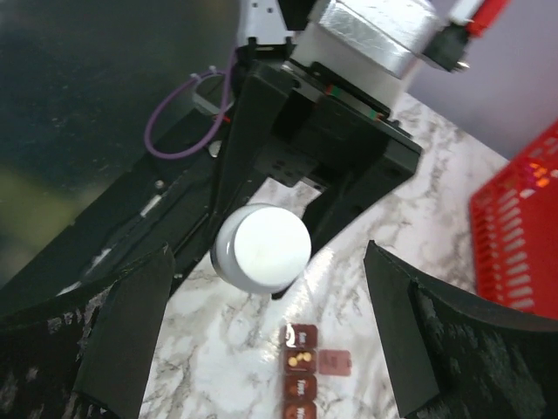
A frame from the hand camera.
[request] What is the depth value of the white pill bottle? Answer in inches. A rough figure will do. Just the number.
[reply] 6
